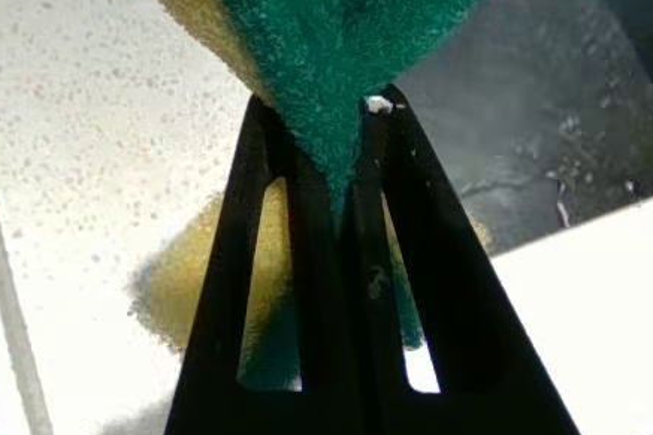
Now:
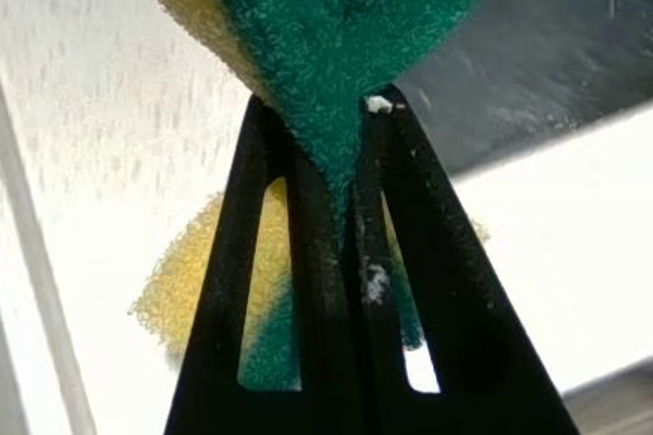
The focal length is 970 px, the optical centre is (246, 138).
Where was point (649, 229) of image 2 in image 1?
[588, 340]
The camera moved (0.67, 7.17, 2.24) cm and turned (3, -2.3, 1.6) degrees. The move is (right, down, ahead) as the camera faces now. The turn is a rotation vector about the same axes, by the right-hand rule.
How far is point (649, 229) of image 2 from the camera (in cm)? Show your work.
In image 1: (588, 340)
Lens distortion: small
Without the rotation = (588, 340) rotated by (-3, 2.3, -1.6) degrees = (643, 387)
Disparity in y = 387 - 229 = 158 px
Pixels from centre = 387 - 138 = 249 px
Depth = (focal length × move down - pixels from centre × move ahead) / disparity = (970 × 7.17 - 249 × 2.24) / 158 = (6954.9 - 557.76) / 158 = 6397.14 / 158 = 40.5 cm
